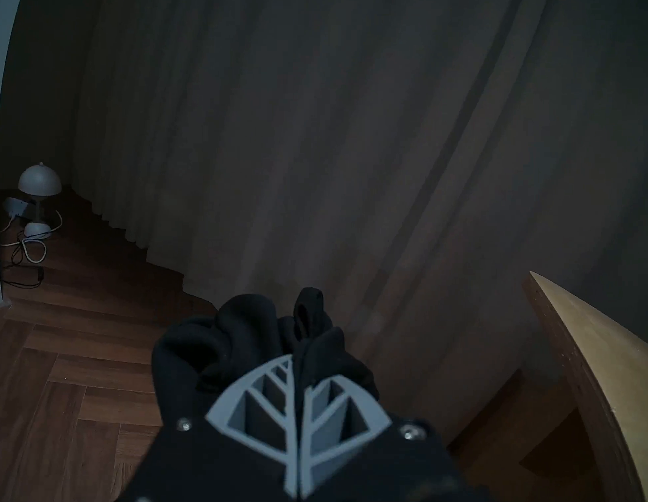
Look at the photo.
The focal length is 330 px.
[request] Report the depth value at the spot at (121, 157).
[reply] Seen from the camera, the spot at (121, 157) lies at a depth of 139.0 cm.
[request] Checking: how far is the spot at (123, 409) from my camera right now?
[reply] Along the camera's viewing axis, the spot at (123, 409) is 75.5 cm out.
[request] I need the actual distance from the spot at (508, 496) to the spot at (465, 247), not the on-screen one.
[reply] The spot at (465, 247) lies at a distance from the spot at (508, 496) of about 70.7 cm.
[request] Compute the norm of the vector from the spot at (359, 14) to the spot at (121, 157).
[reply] The spot at (121, 157) lies at a distance from the spot at (359, 14) of about 118.0 cm.
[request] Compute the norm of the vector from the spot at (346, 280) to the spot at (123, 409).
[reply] As the crow flies, the spot at (346, 280) to the spot at (123, 409) is 75.1 cm.
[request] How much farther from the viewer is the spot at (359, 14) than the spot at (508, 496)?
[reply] How much farther the spot at (359, 14) is than the spot at (508, 496) from the camera: 62.6 cm.
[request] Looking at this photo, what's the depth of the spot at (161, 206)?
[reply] The range from the camera to the spot at (161, 206) is 132.2 cm.
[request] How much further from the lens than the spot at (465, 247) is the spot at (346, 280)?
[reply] The depth gap between the spot at (465, 247) and the farther spot at (346, 280) is 16.1 cm.
